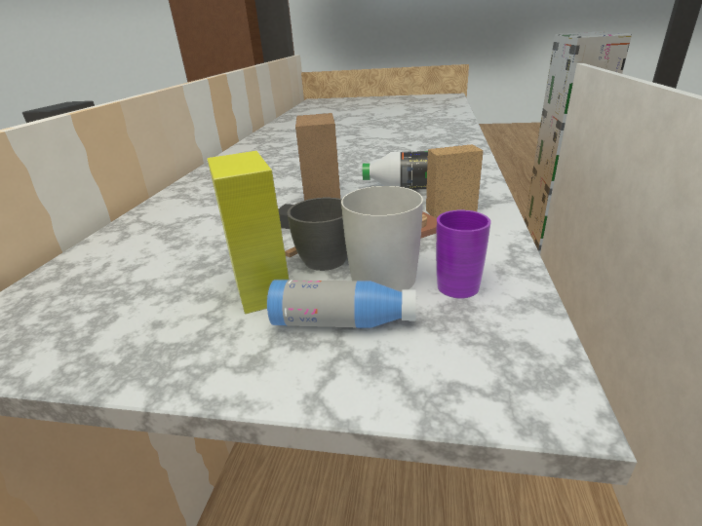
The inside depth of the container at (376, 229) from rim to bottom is 95 millimetres.
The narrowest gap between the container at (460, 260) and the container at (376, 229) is 16 millimetres.
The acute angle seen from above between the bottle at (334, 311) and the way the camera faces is 81 degrees.
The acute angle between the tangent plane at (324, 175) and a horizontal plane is 90 degrees.
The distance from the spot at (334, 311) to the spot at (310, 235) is 122 millimetres.
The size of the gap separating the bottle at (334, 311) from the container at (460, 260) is 48 millimetres.
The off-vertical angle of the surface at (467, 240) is 1 degree.
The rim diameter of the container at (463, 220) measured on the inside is 49 millimetres.
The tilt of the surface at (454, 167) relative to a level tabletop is 90 degrees.
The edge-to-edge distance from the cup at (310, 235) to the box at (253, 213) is 23 millimetres.
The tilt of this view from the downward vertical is 60 degrees.
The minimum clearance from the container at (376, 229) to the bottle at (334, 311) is 24 millimetres.
